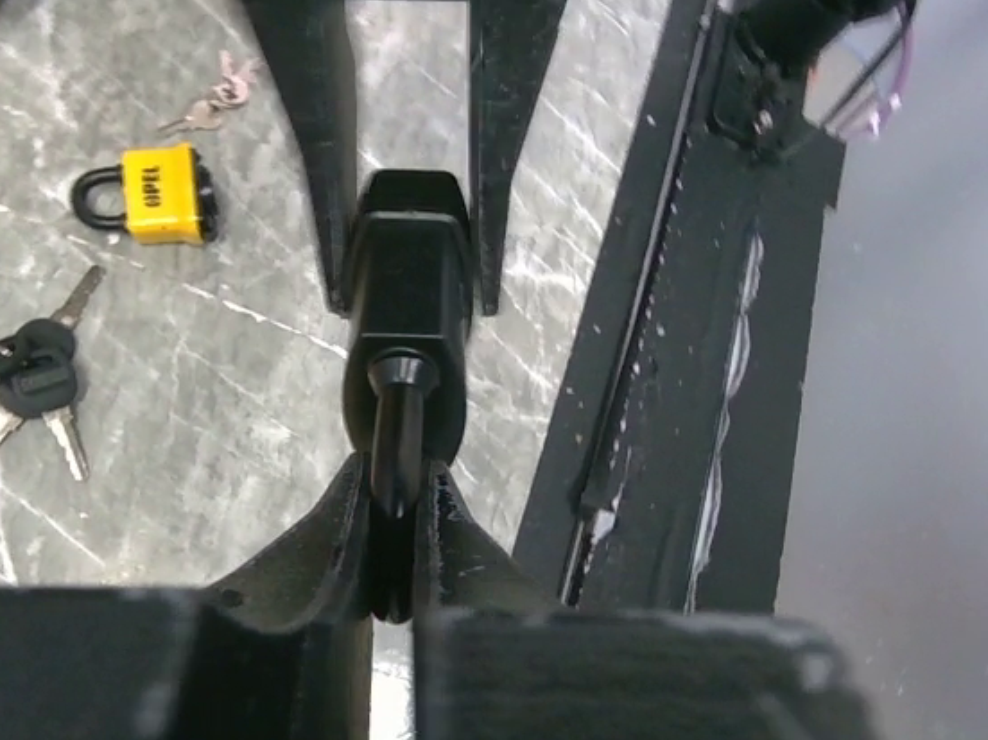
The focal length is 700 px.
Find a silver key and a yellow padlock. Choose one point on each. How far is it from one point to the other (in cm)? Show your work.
Silver key: at (63, 423), depth ≈ 33.1 cm
Yellow padlock: at (167, 181), depth ≈ 34.9 cm
Difference across the image ≈ 12.8 cm
Depth difference = 34.9 - 33.1 = 1.8 cm
Distance = √(difference across the image² + depth difference²) = √(12.8² + 1.8²) = 12.9 cm
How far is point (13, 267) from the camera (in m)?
0.35
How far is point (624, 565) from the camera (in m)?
0.39
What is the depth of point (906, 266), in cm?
50.5
